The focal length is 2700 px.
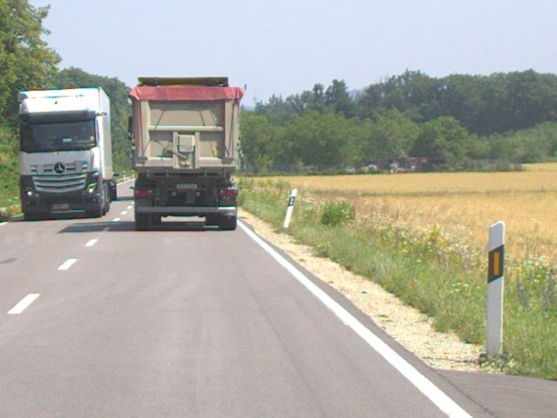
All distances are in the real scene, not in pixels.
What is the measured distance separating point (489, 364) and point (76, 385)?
3.96m

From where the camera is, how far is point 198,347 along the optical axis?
2224cm

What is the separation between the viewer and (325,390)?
18.3m

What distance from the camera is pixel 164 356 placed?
2120 centimetres

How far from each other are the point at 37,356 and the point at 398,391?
3.97 metres

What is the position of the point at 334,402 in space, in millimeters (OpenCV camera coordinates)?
(360, 1233, 17336)

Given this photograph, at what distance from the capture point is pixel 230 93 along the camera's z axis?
206ft

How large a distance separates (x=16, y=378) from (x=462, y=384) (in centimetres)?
319

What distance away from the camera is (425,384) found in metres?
18.8

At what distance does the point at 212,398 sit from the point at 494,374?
2.87 meters

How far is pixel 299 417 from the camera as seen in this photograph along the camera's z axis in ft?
54.2

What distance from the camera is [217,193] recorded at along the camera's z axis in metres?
63.2

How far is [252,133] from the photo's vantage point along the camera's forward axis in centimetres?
6239

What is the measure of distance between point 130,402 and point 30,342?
564 cm

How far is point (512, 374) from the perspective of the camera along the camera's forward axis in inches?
783

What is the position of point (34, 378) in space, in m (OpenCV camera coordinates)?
(-1.74, 1.19, 19.16)

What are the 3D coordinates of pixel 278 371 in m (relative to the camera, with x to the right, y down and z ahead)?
(0.00, 1.19, 19.92)
